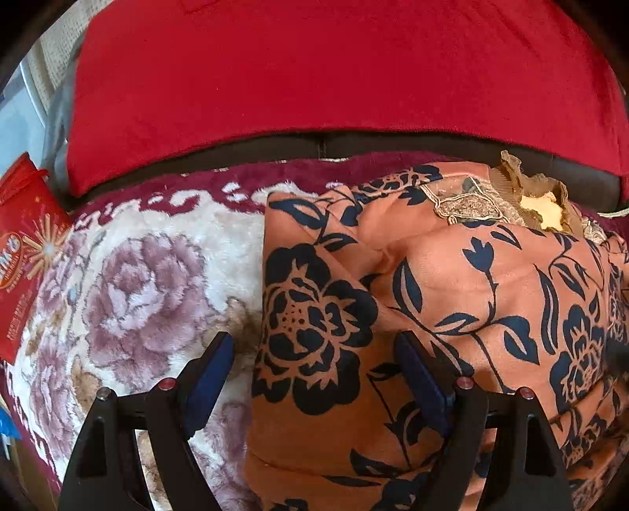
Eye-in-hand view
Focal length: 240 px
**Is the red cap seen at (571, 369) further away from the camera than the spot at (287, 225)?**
There isn't a red cap in this view.

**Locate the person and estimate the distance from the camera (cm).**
This image doesn't seem to have a person in it.

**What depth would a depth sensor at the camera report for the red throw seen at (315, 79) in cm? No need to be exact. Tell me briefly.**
Depth: 20 cm.

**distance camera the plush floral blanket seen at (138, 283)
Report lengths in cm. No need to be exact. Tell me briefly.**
Approximately 14 cm.

